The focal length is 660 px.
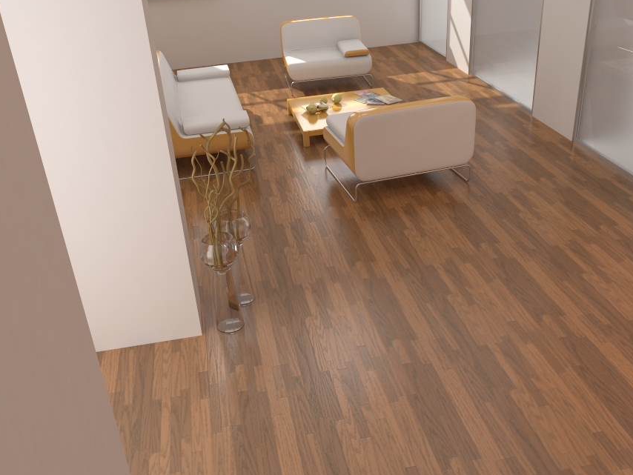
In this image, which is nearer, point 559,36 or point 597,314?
point 597,314

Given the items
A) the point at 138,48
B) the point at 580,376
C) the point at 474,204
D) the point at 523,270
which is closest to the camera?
the point at 138,48

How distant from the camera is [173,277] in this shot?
329 cm

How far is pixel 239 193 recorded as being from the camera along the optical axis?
5.05m

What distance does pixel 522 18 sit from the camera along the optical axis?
612 centimetres

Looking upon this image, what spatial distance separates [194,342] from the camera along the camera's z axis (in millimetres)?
3425

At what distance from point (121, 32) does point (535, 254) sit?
2.66 m

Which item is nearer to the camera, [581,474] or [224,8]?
[581,474]

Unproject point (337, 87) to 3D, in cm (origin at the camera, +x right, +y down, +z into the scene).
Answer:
(24, -169, 740)

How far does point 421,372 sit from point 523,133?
335 cm

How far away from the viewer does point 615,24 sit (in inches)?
188

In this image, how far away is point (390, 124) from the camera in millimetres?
4523

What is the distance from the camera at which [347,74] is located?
23.5 ft

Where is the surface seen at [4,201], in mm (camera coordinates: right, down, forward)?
(-302, -34, 629)

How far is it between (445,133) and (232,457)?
2.84 metres

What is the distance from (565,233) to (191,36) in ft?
19.4

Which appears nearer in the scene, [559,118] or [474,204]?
[474,204]

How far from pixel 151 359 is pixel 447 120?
261cm

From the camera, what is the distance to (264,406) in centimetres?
298

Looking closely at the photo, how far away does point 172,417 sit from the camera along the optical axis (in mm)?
2949

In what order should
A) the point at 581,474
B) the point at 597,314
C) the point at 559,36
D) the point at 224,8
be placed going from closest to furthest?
the point at 581,474 < the point at 597,314 < the point at 559,36 < the point at 224,8

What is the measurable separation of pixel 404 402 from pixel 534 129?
3685 mm

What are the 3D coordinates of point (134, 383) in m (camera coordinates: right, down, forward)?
(-0.88, 0.71, 3.17)
